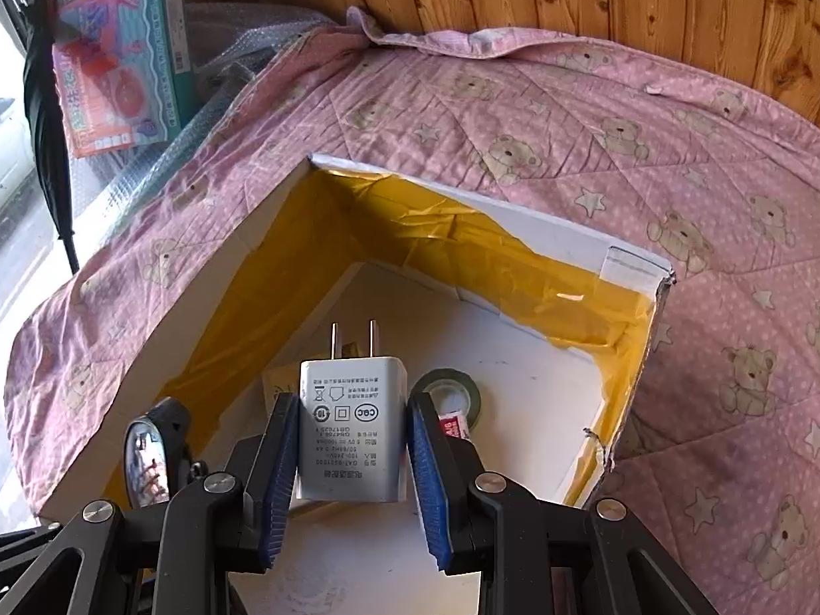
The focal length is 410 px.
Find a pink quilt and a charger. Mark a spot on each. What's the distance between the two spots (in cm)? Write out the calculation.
Pink quilt: pixel (637, 118), depth: about 31.9 cm
Charger: pixel (353, 403), depth: about 11.4 cm
Gap across the image: about 37.1 cm
Depth gap = 31.9 - 11.4 = 20.5 cm
Straight-line distance = sqrt(gap across the image^2 + depth gap^2) = sqrt(37.1^2 + 20.5^2) = 42.4 cm
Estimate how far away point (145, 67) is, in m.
0.54
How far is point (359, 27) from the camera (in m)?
0.53
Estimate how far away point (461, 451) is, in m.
0.09
